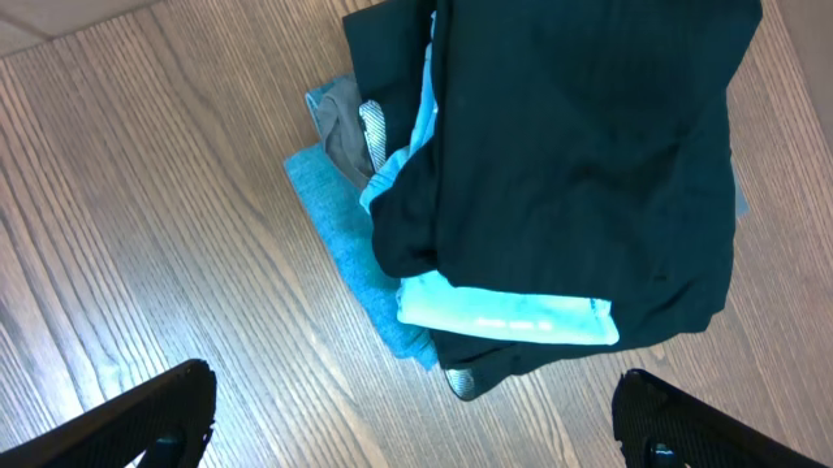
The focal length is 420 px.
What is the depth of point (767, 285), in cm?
43.0
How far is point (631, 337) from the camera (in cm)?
32.6
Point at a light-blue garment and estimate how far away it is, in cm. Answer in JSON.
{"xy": [466, 311], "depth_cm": 27.5}
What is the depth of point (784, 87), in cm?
42.6
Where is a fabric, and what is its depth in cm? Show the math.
Location: (336, 115)
Edge pixels: (334, 84), (353, 184)
Apparent size = √((353 − 334)² + (184 − 84)²) = 102 px
Real size ≈ 7.4 cm
Depth = focal length × real size ÷ apparent size = 420 × 7.4 ÷ 102 = 30.5 cm
